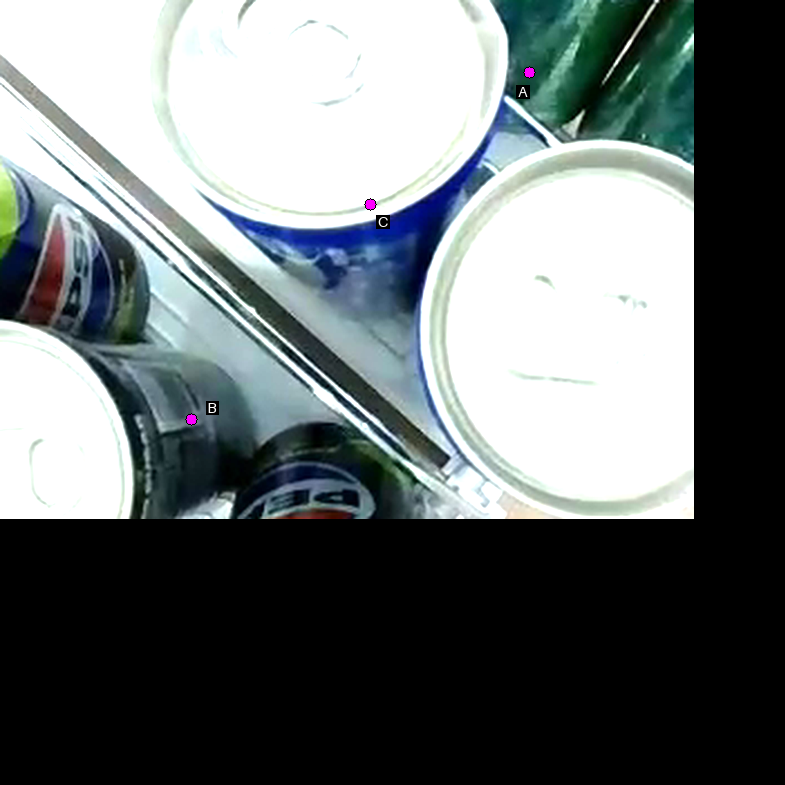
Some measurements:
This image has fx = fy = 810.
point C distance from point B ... 82 millimetres
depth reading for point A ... 195 millimetres
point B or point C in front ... Point C
